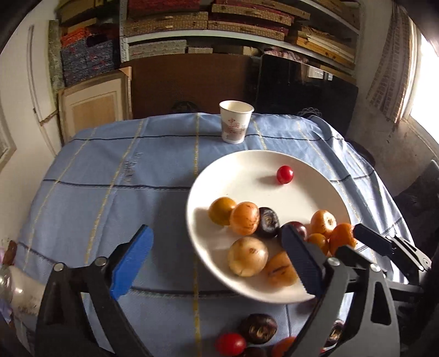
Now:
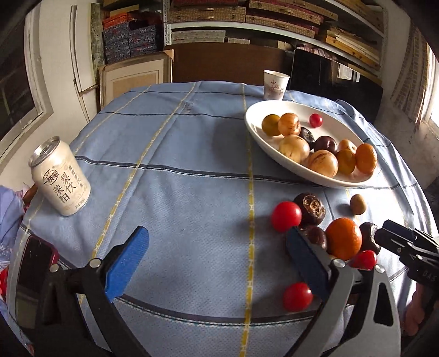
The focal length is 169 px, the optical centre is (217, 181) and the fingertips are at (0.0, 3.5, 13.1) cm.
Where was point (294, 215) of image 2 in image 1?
[236, 347]
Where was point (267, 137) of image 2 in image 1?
[217, 226]
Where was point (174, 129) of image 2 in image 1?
[111, 217]
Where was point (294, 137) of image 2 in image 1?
[248, 250]
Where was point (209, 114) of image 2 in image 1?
[151, 185]
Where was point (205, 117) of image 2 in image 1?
[146, 192]
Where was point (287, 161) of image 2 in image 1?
[237, 290]
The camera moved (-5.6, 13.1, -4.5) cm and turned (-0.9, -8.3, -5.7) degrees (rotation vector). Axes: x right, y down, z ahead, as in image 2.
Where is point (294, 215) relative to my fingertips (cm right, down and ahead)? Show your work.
Match in image 1: (236, 347)
Lens distortion: too large to triangulate
Estimated depth ≈ 14.4 cm
Right of the camera ≈ 7.2 cm
Down from the camera ≈ 3.2 cm
Offset = (right, down, depth) − fingertips = (7.2, 3.2, 14.4) − (0.0, 3.5, 13.1) = (7.2, -0.3, 1.3) cm
Between the fingers? no
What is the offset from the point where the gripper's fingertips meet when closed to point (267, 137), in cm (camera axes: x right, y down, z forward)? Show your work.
Match in image 1: (217, 226)
Lens distortion: small
Corrected for the turn = (217, 226) rotated by (0.9, 8.3, 5.7) degrees = (237, 225)
Parallax in y = 225 − 137 = 88 px
Pixels from centre = 225 − 181 = 44 px
Depth = (focal length × move down − pixels from centre × move ahead) ÷ parallax = (169 × 13.1 − 44 × (-4.5)) ÷ 88 = (2213.9 − (-198)) ÷ 88 = 2411.9 ÷ 88 = 27.4 cm
Right of the camera ≈ 8.7 cm
Down from the camera ≈ -7.5 cm
Offset = (right, down, depth) − fingertips = (8.7, -7.5, 27.4) − (0.0, 3.5, 13.1) = (8.7, -11.0, 14.3) cm
Between the fingers? no
